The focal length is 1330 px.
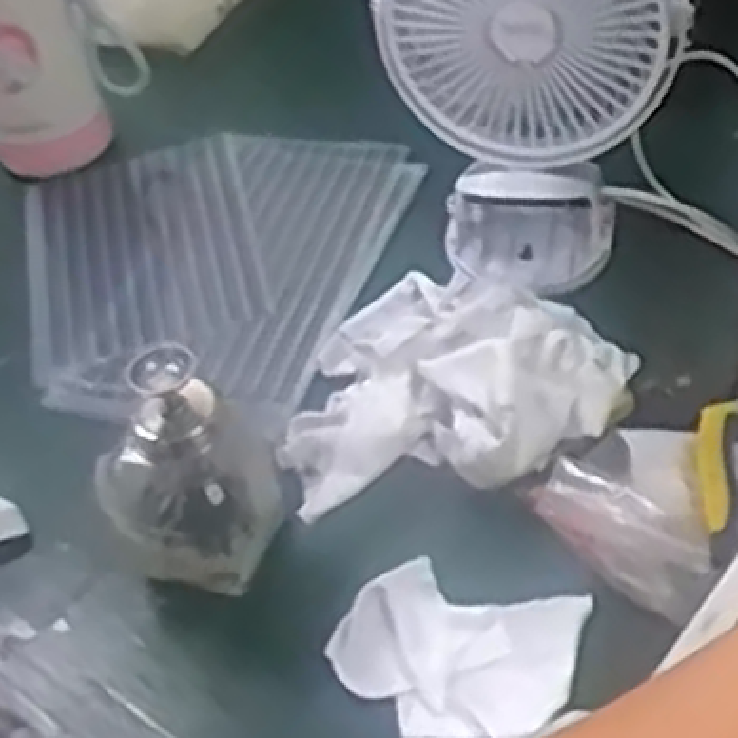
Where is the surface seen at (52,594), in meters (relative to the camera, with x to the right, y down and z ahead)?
(-0.141, 0.100, 0.626)

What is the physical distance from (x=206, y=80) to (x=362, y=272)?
27.4 cm

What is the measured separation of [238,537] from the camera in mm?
610

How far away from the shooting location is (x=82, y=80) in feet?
2.69

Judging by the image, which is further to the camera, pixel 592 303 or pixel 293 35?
pixel 293 35

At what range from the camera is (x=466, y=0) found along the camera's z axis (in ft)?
2.24

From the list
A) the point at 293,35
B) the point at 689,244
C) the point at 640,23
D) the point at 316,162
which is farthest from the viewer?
the point at 293,35

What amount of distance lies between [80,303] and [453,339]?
238mm

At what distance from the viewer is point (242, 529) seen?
24.04 inches

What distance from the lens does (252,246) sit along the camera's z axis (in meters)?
0.80

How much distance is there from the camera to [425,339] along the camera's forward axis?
0.65 meters

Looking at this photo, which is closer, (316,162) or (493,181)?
(493,181)

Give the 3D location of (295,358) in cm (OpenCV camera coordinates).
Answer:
(-3.8, -0.6, 71.1)

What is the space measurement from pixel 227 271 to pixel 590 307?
222 millimetres

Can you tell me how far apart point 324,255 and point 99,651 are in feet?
0.90

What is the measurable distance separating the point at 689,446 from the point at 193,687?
245 millimetres

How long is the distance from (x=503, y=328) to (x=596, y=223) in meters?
0.14

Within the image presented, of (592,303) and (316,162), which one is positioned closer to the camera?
(592,303)

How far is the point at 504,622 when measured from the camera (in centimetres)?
57.9

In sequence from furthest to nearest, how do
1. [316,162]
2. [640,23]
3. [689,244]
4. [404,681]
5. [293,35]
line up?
1. [293,35]
2. [316,162]
3. [689,244]
4. [640,23]
5. [404,681]

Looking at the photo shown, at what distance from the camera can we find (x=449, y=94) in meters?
0.72

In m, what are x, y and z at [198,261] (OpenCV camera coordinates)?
(-0.100, -0.064, 0.800)

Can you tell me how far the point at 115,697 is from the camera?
1.903 ft
